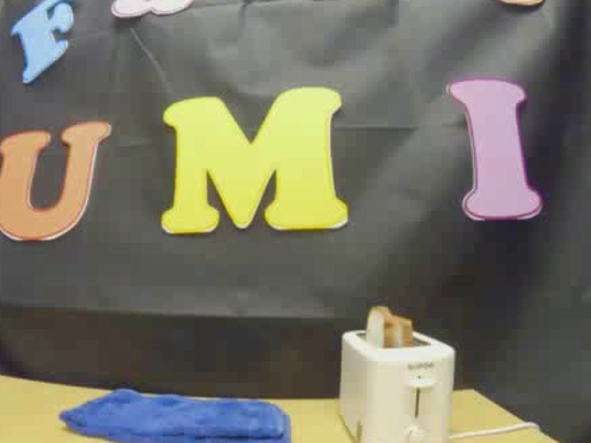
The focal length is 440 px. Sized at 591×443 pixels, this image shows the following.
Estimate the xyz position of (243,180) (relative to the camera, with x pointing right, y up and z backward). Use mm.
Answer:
(-95, 87, -789)

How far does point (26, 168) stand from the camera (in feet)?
2.761

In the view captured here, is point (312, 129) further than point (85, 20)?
No

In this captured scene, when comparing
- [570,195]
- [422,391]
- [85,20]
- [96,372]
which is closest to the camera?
[422,391]

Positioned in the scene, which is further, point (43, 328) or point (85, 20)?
point (85, 20)

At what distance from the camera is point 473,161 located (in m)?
0.717

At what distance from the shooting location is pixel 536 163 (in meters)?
0.701

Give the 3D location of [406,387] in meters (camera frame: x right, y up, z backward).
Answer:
(0.143, -0.232, -0.487)

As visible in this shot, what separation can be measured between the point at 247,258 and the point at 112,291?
28.1 centimetres

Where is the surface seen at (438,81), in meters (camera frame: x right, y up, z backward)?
(0.283, 0.317, -0.769)

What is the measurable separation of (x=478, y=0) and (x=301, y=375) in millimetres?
982

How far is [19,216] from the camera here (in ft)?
2.670

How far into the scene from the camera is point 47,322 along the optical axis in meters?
0.763

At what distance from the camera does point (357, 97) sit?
0.790m

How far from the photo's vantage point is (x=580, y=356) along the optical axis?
2.134 ft

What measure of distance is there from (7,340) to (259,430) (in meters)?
0.643

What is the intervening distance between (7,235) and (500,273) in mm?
1026

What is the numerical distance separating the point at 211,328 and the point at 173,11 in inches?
32.93

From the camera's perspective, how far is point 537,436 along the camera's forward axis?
0.480 meters

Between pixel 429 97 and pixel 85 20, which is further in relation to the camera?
pixel 85 20

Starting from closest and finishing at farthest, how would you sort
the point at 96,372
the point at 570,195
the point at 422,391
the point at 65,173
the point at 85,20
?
1. the point at 422,391
2. the point at 570,195
3. the point at 96,372
4. the point at 65,173
5. the point at 85,20

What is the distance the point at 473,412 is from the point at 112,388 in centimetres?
69.4

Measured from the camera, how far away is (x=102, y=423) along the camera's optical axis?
0.521 metres
